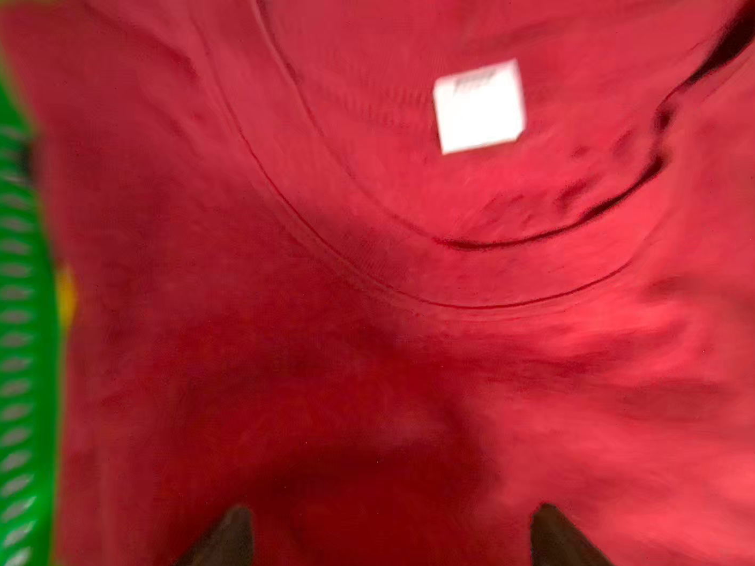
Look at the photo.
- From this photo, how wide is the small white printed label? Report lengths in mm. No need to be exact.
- 28 mm.
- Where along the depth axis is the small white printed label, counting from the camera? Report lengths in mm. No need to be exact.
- 115 mm.
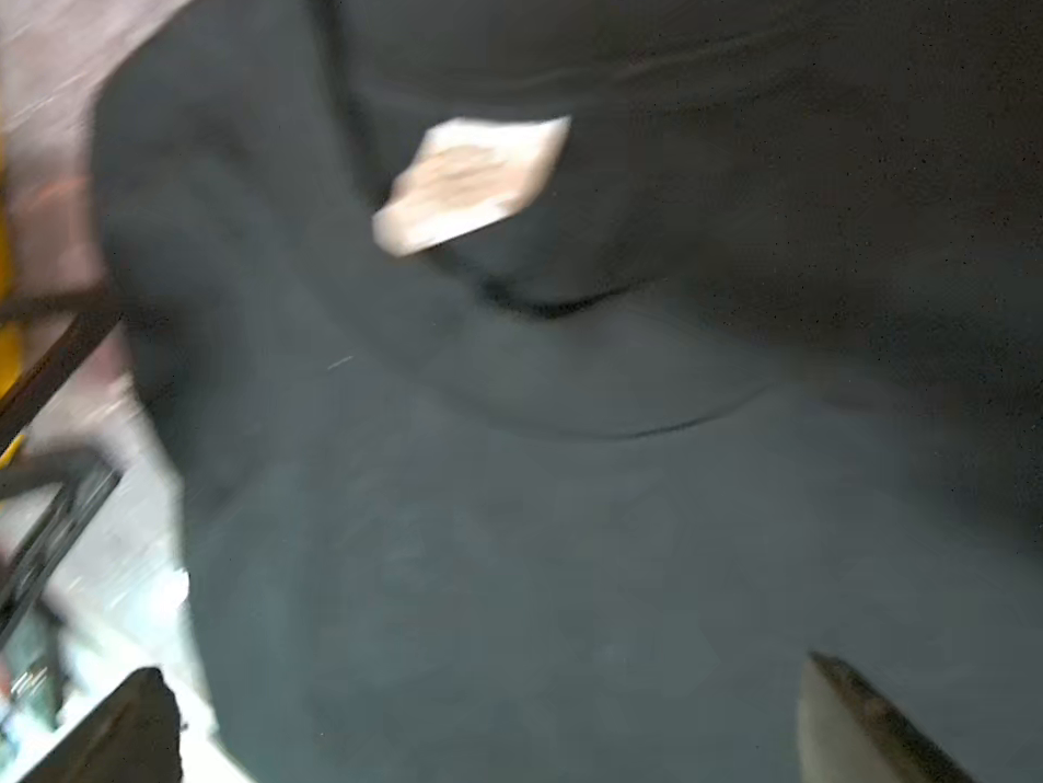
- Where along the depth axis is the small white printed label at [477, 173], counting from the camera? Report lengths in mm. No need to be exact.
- 173 mm.
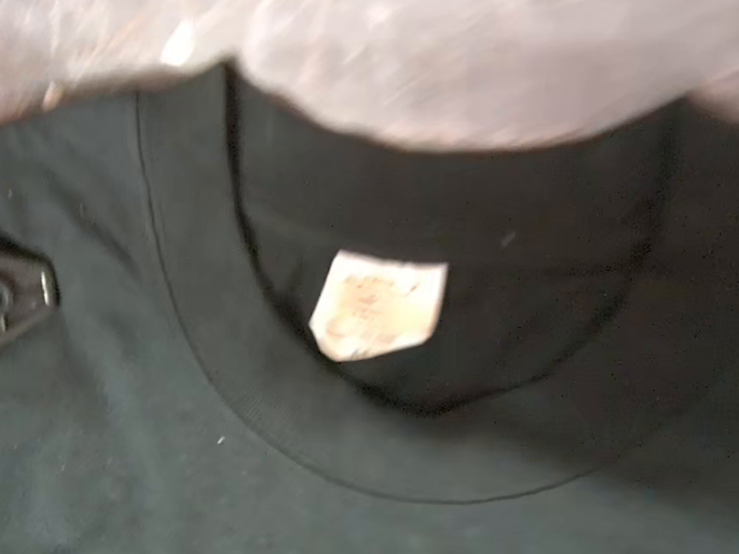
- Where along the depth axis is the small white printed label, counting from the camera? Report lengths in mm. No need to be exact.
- 169 mm.
